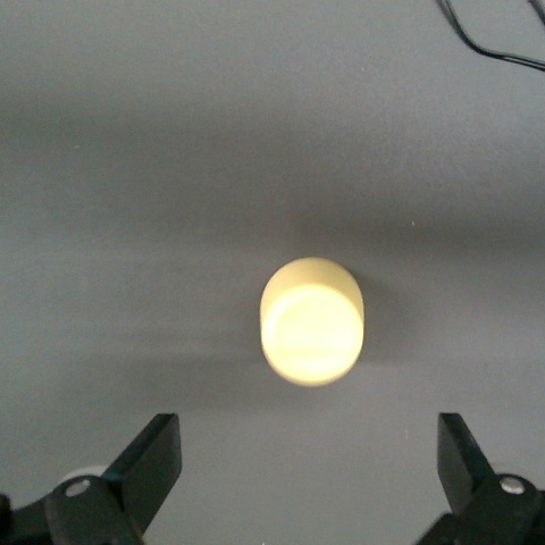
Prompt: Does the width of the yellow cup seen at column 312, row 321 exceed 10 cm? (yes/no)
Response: no

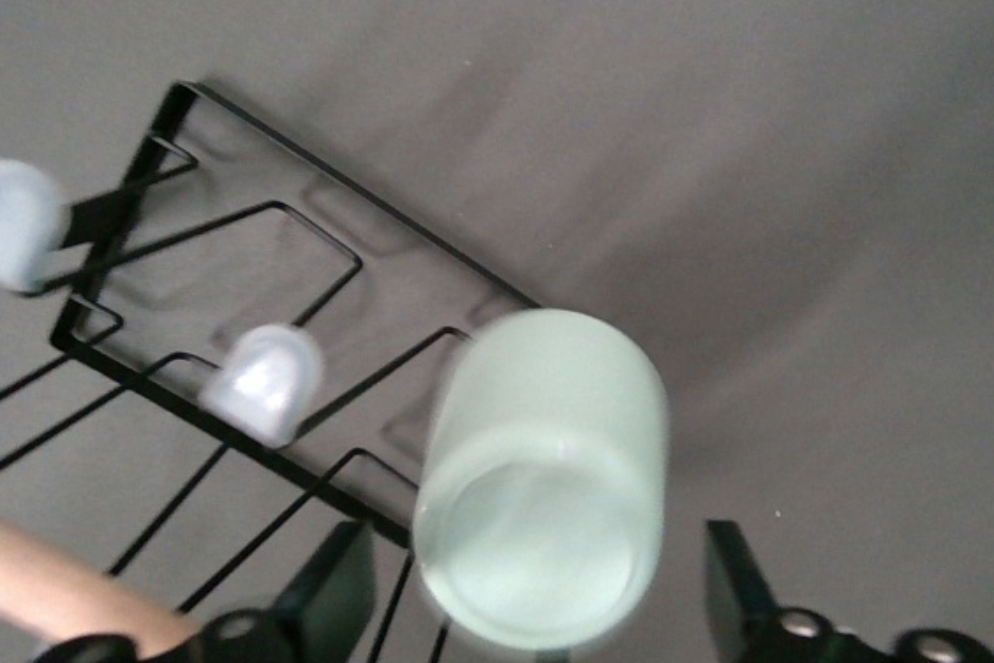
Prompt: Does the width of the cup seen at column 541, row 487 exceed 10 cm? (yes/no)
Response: no

